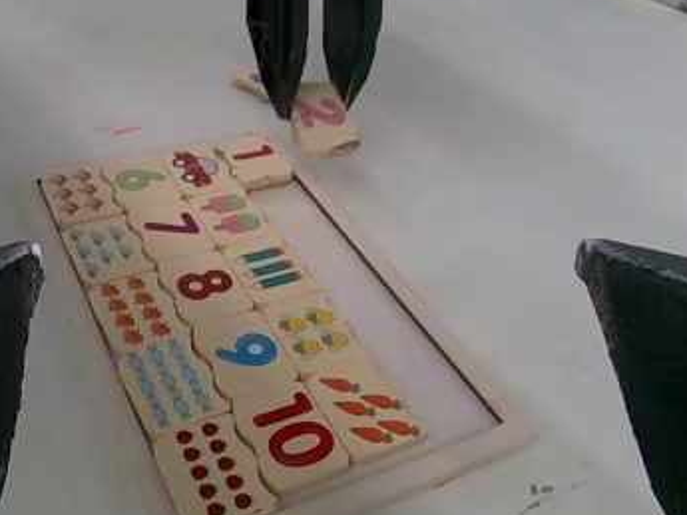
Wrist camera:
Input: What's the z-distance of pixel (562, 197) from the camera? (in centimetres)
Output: 38.8 centimetres.
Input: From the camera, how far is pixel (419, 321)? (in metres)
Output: 0.304 metres.
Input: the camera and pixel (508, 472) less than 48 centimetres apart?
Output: Yes.
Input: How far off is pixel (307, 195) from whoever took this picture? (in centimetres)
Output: 35.4 centimetres.
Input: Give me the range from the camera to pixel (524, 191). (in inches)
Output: 15.2 inches.
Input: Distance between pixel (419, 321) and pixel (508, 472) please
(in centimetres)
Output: 6.7 centimetres.
